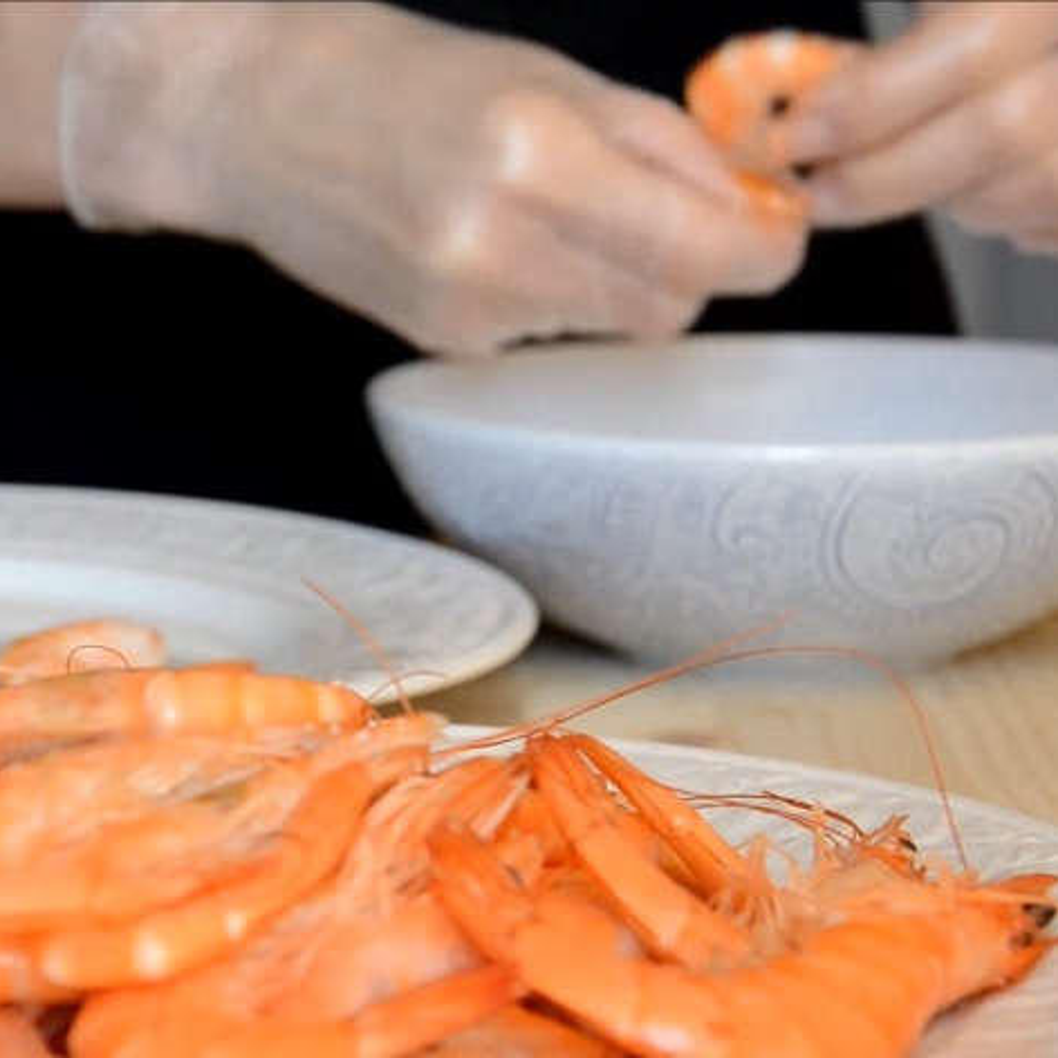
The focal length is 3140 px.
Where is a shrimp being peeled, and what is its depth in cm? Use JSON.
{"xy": [760, 108], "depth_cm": 65.6}
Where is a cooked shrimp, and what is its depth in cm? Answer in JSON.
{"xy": [110, 826], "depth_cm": 38.0}
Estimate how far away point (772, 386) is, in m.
0.69
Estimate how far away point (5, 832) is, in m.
0.38
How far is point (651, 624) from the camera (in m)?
0.56
